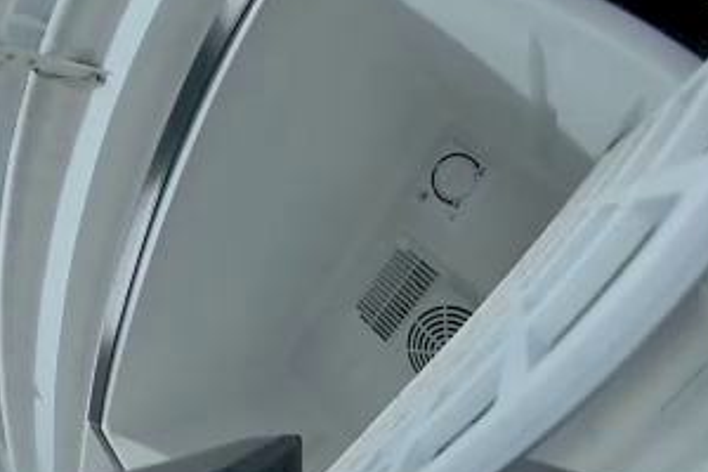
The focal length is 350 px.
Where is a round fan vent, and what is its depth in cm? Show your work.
Location: (435, 326)
Endpoints: (409, 353), (454, 308)
Apparent span = sqrt((454 - 409)^2 + (353 - 308)^2) = 64 px
Physical span: about 5.9 cm
Depth = focal length * physical span / apparent span = 350 * 5.9 / 64 = 32.3 cm
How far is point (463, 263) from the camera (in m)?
0.29
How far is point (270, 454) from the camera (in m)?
0.09
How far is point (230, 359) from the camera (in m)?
0.30
